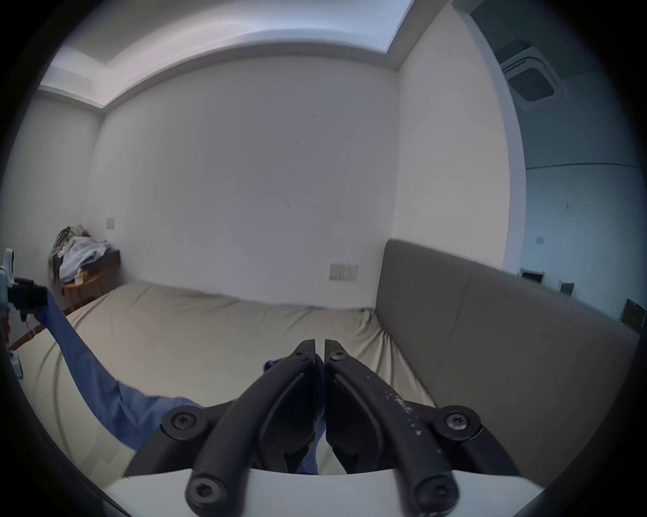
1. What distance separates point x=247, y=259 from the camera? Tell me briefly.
Estimated at 117.2 cm.
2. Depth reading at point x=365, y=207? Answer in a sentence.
It's 114.9 cm away.
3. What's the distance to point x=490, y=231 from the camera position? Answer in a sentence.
It's about 42.6 cm away.
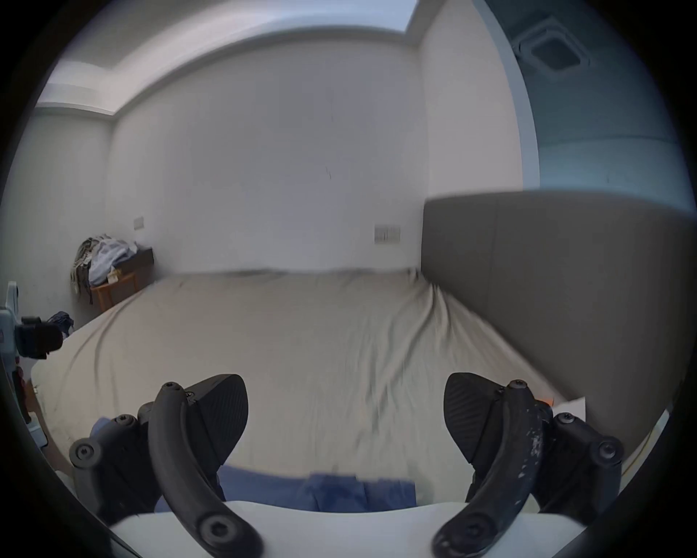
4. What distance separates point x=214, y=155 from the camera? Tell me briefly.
Estimated at 110.7 cm.
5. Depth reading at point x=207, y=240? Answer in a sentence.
It's 129.5 cm away.
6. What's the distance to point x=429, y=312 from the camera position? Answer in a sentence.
It's about 80.1 cm away.
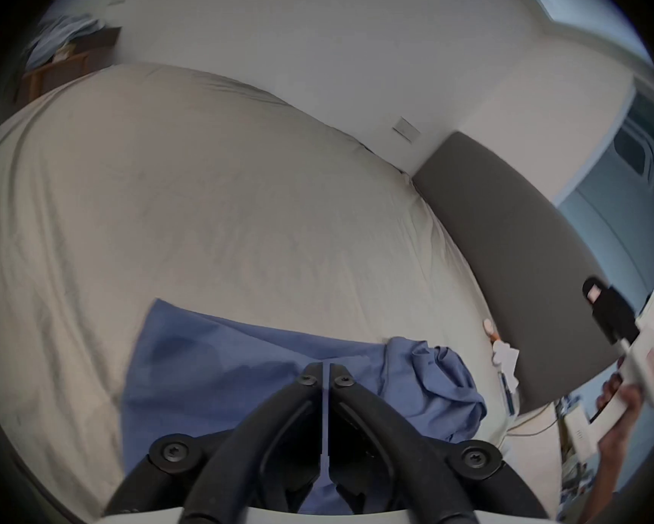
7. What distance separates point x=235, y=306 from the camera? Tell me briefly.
Estimated at 21.1 cm.
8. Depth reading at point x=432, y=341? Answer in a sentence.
It's 36.9 cm away.
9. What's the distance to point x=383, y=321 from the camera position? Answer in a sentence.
It's about 32.8 cm away.
